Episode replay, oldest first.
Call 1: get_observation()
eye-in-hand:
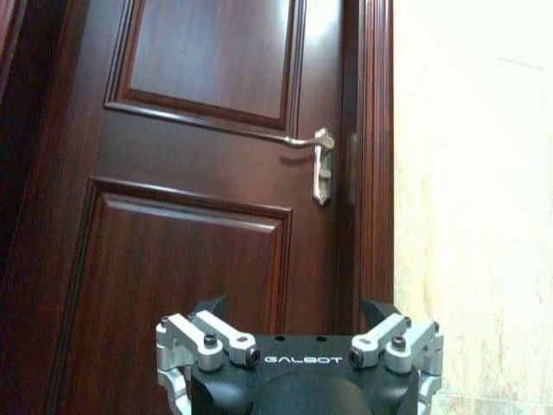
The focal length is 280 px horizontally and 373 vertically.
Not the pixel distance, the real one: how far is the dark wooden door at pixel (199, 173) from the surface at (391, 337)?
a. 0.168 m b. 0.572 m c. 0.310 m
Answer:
b. 0.572 m
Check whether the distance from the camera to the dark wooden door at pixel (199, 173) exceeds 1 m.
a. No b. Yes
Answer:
a. No
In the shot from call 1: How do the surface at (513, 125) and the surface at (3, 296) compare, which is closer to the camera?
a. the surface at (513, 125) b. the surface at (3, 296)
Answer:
b. the surface at (3, 296)
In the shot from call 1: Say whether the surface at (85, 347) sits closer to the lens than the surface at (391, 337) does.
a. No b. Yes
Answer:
a. No
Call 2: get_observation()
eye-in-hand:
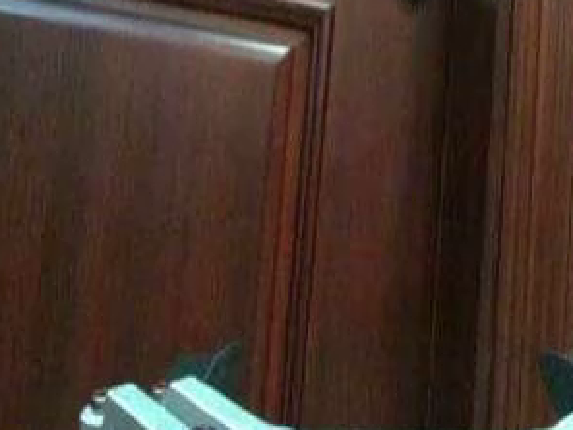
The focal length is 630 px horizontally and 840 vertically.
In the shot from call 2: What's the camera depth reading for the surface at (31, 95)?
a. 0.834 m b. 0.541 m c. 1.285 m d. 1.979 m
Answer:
b. 0.541 m
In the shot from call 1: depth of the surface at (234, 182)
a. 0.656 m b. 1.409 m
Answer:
a. 0.656 m
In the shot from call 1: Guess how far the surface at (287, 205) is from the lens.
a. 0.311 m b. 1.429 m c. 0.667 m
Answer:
c. 0.667 m
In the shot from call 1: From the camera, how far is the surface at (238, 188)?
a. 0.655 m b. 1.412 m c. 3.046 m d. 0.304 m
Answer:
a. 0.655 m
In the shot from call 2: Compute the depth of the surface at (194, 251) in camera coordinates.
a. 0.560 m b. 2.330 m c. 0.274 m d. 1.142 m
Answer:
a. 0.560 m
